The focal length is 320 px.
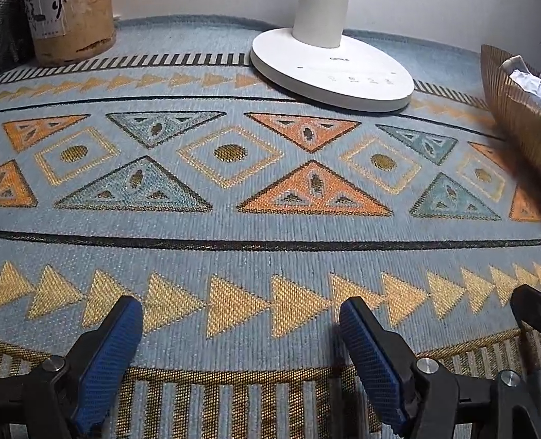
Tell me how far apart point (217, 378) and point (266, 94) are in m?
0.201

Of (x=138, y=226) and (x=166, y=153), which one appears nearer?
(x=138, y=226)

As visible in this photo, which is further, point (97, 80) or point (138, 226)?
point (97, 80)

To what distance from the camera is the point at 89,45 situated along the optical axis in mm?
244

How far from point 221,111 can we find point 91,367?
0.601 ft

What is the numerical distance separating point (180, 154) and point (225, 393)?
132mm

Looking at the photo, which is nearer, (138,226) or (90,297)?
(90,297)

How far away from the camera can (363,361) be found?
0.092 metres

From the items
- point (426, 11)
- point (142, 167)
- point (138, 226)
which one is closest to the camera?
point (138, 226)

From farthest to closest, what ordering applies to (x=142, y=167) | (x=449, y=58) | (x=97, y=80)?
(x=449, y=58) > (x=97, y=80) > (x=142, y=167)

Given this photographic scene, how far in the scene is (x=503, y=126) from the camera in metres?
0.232

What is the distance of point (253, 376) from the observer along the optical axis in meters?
0.109

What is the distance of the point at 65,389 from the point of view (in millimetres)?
60

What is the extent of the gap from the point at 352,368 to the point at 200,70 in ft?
0.814

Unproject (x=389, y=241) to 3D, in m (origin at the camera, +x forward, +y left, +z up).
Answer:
(0.158, -0.063, -0.012)

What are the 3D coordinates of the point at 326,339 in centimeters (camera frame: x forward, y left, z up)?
(12.2, -2.4, -4.9)

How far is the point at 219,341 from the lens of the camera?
0.379 ft

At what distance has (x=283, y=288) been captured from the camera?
5.27 inches

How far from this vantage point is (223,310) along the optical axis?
124 mm

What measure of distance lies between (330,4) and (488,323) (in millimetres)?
281

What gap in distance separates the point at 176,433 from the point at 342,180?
15.4cm

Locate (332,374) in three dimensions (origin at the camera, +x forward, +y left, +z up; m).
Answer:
(0.113, -0.025, -0.061)

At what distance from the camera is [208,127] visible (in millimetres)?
197
